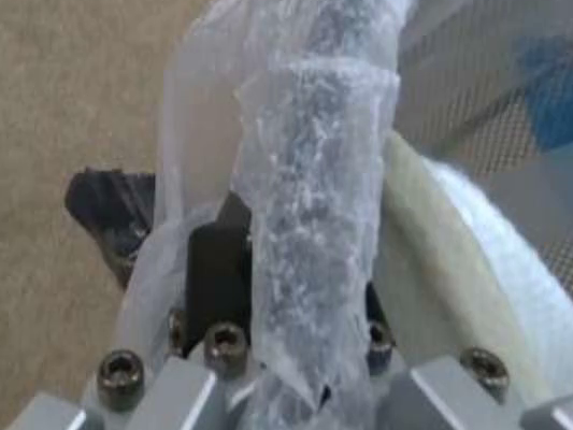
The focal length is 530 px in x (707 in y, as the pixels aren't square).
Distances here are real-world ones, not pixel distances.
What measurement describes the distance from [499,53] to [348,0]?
128mm

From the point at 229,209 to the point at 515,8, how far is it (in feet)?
0.420

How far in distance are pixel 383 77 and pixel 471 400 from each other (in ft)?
0.141

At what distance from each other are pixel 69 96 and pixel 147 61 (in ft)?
0.280

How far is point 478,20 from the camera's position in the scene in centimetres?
18.9

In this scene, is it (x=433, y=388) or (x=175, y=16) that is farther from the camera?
(x=175, y=16)

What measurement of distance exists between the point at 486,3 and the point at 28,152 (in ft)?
1.225

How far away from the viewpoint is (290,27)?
0.099 m

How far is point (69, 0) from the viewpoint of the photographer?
50.4 centimetres

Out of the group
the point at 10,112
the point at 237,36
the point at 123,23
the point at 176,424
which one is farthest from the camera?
the point at 123,23

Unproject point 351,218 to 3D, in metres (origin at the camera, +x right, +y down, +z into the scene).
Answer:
(0.010, 0.000, 0.090)

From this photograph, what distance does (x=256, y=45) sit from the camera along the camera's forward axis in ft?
0.343

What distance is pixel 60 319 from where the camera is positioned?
38.2 cm

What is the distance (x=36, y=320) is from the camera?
0.374 meters

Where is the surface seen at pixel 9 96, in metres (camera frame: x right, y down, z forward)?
(-0.246, -0.080, 0.437)

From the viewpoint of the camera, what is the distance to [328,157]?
0.296ft

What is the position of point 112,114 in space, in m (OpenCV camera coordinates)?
(-0.162, -0.070, 0.472)

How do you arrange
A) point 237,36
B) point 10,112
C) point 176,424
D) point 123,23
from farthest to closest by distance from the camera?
point 123,23, point 10,112, point 237,36, point 176,424

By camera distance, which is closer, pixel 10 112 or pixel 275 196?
pixel 275 196

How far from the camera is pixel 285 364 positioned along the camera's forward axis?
86 millimetres

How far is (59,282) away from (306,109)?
14.04 inches

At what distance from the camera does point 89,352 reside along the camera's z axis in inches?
15.07
